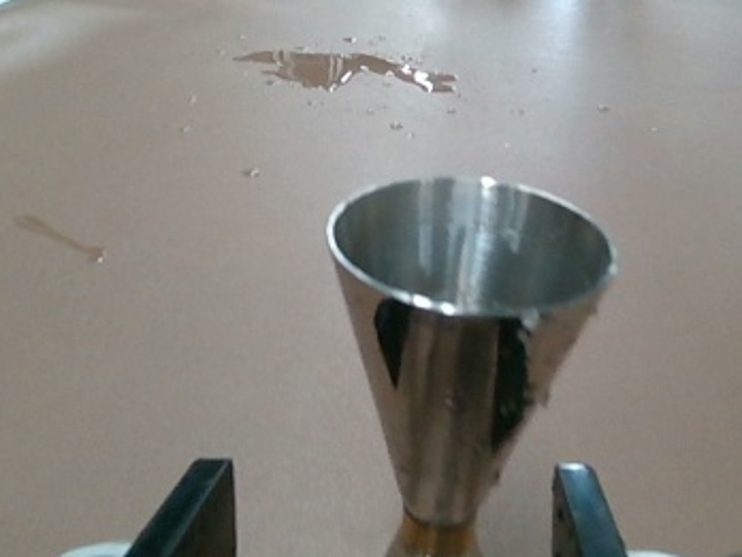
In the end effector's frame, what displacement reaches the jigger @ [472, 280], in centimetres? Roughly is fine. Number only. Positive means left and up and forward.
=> (-2, 5, -2)
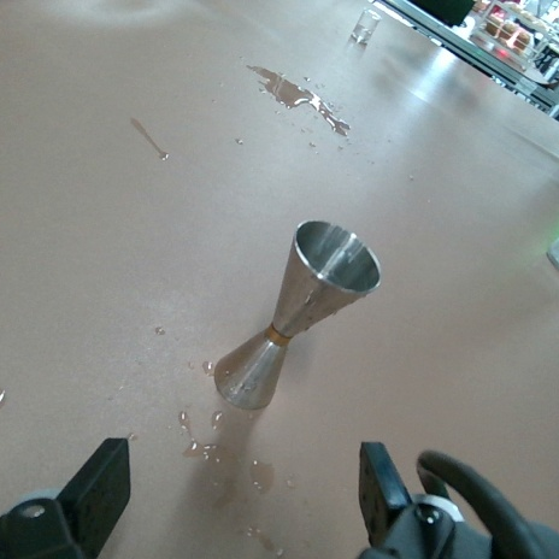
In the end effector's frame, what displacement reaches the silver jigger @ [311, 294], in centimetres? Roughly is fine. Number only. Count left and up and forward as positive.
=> (-3, 6, 6)
